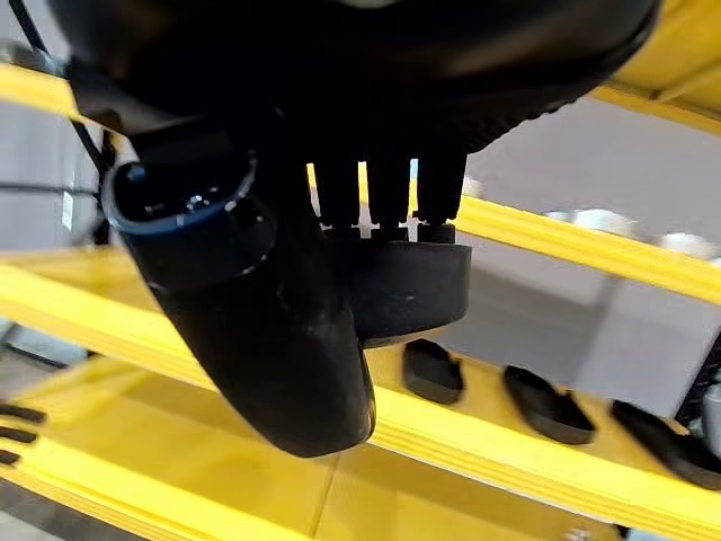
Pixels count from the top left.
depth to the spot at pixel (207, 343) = 0.062 meters
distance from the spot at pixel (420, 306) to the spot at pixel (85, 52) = 0.085 meters
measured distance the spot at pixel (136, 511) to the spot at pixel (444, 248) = 0.739 meters
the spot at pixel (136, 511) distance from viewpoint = 0.575 meters
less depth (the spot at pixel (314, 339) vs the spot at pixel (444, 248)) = the spot at pixel (314, 339)
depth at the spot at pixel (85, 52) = 0.045 meters
